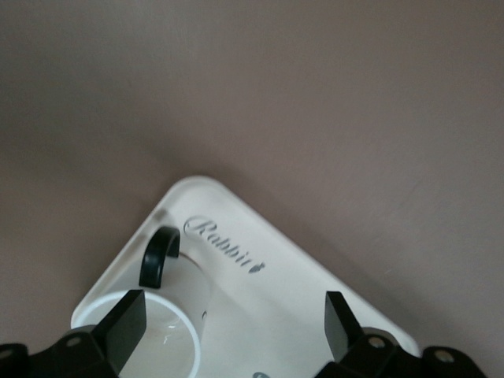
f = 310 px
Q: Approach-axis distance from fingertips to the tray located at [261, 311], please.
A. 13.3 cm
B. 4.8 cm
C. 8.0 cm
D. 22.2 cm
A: A.
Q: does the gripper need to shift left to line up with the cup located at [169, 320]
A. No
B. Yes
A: B.
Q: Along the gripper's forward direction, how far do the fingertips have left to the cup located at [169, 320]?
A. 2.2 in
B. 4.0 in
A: B.
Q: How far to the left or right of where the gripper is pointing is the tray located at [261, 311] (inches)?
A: right: 0.7 in
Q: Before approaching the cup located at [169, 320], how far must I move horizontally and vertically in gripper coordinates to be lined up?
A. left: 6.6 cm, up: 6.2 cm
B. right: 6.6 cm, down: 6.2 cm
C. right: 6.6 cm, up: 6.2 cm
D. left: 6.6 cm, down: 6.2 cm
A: D.
